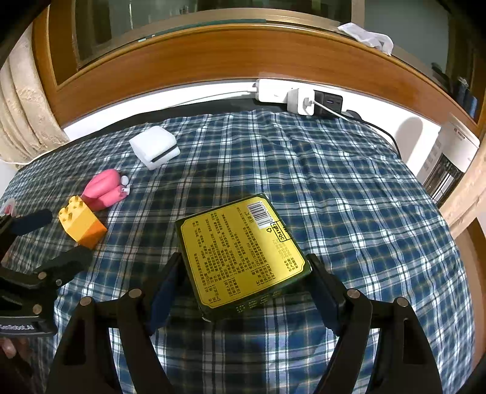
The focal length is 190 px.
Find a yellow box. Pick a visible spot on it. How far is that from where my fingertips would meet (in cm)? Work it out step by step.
Where the fingertips would meet: pixel (245, 256), depth ≈ 12.9 cm
Yellow box: pixel (243, 255), depth ≈ 9.9 cm
Ahead = object depth - fingertip depth = 9.9 - 12.9 = -3.0 cm
Right of the fingertips ≈ -0.1 cm
Down from the fingertips ≈ -0.9 cm
Straight-line distance = sqrt(ahead^2 + right^2 + down^2) = sqrt((-3.0)^2 + (-0.1)^2 + (-0.9)^2) = 3.1 cm
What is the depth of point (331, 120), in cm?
26.9
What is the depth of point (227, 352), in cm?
8.7
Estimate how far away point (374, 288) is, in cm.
10.4
